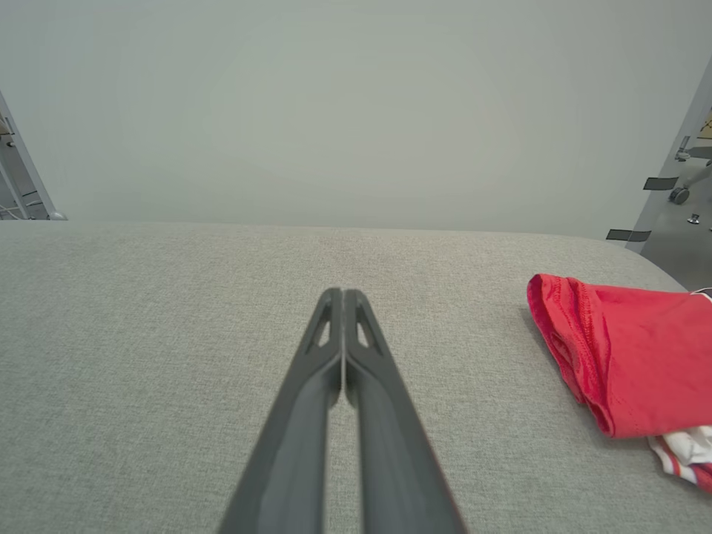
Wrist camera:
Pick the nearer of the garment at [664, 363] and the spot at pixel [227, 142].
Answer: The garment at [664, 363]
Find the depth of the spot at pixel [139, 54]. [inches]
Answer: About 23 in
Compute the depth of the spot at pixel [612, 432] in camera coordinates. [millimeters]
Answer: About 223 mm
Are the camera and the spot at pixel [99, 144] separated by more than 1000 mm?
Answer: No
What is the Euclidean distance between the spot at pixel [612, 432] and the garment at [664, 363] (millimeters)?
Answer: About 77 mm
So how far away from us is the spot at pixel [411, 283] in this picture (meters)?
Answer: About 0.37 m
